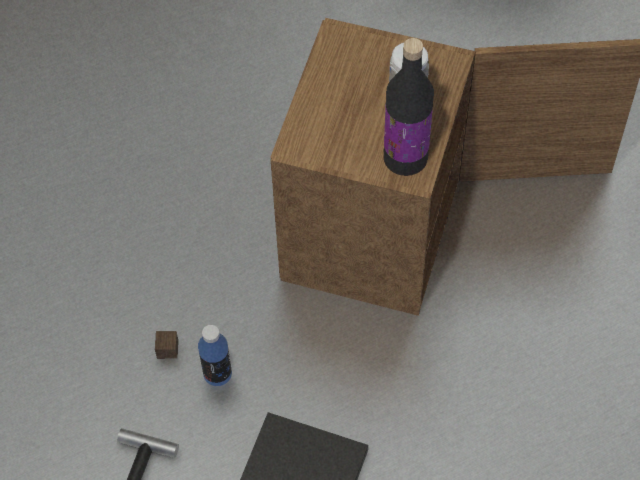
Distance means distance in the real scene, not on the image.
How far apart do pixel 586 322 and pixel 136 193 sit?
935 mm

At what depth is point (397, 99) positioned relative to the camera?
2238 millimetres

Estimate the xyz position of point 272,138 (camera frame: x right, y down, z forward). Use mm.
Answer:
(-99, -211, 2954)

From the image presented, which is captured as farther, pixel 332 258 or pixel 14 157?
pixel 14 157

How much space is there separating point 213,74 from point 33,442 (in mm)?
896

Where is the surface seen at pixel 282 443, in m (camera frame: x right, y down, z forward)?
(-0.068, 0.369, 2.574)

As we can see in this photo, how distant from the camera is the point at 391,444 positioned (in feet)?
8.527

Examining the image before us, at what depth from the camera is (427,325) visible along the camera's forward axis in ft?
8.937

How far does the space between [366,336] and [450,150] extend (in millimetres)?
388

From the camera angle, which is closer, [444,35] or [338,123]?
[338,123]

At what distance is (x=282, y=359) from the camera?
2.691 metres

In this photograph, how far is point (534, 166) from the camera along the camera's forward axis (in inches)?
112.48

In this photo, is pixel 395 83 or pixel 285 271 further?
pixel 285 271

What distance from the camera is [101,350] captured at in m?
2.706

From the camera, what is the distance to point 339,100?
8.148 feet

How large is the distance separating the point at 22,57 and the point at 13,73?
46 millimetres

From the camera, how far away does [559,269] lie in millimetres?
2783
